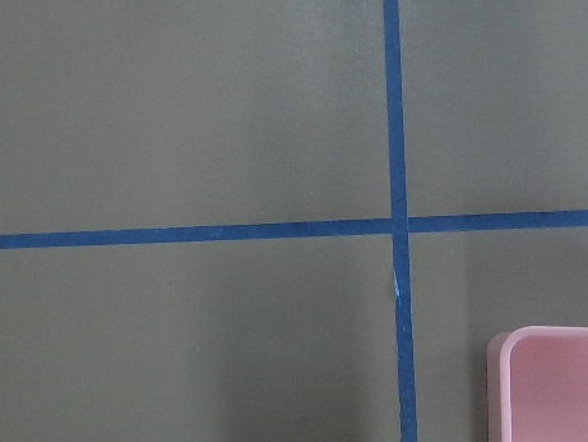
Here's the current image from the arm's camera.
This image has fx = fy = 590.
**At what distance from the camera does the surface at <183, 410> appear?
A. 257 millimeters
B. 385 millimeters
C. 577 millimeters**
B.

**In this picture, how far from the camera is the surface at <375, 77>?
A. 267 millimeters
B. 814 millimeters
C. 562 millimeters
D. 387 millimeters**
D.

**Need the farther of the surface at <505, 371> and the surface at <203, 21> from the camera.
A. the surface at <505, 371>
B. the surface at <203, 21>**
B.

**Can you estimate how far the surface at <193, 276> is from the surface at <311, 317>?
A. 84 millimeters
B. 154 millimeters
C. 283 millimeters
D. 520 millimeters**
A.

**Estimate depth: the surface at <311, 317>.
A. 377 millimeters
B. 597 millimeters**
A.

